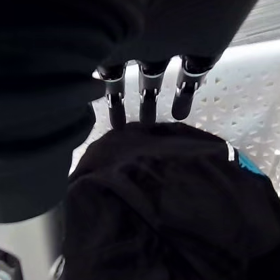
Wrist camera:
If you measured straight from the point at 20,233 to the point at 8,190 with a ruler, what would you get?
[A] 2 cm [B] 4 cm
A
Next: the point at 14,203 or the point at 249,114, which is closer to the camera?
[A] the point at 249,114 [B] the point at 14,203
B
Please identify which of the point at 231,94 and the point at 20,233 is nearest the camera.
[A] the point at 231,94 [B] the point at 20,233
B
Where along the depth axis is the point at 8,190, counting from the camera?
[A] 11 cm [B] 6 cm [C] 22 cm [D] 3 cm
B
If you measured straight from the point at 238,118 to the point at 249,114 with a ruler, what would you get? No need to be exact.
1 cm.
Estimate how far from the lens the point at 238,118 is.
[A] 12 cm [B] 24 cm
B
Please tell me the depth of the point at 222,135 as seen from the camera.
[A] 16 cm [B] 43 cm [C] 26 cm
C
